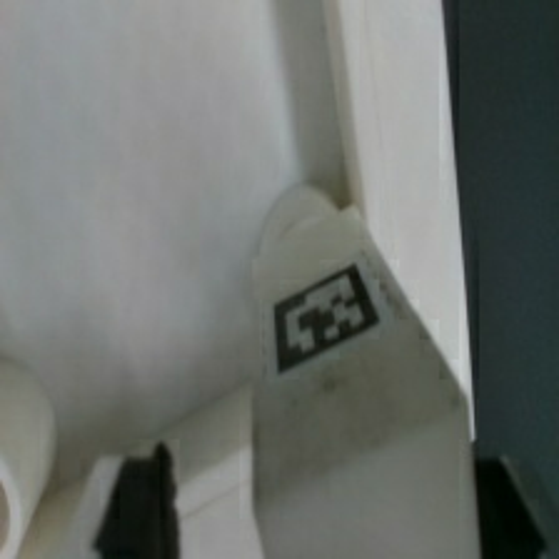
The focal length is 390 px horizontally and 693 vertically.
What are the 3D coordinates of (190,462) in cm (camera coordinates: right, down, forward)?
(-3.2, 3.6, 13.6)

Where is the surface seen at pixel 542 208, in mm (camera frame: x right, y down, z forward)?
(101, -15, 154)

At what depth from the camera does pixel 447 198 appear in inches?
4.68

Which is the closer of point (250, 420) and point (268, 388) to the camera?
point (268, 388)

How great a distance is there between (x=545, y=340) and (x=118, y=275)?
0.170m

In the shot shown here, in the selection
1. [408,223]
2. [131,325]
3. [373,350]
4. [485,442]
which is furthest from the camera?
[485,442]

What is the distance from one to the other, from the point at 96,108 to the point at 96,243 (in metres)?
0.026

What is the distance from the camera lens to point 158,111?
131 mm

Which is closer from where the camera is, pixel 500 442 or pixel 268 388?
pixel 268 388

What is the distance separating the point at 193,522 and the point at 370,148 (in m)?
0.088

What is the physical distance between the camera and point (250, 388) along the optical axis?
150 mm

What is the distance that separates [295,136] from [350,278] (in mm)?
55

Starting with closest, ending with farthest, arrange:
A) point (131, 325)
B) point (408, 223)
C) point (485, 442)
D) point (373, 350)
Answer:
point (373, 350) < point (408, 223) < point (131, 325) < point (485, 442)

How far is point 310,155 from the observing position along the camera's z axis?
0.454 ft

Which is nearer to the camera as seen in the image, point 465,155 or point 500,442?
point 465,155

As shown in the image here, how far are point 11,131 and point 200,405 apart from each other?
0.082 meters

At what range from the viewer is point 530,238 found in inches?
6.12

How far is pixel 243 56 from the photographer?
5.12 inches

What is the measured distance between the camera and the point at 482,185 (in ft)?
0.489

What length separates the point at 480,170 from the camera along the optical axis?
148 mm

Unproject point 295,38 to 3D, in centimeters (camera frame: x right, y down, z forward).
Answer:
(0.4, -4.4, 13.0)

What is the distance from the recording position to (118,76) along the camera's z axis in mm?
128

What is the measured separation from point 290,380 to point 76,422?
111 mm
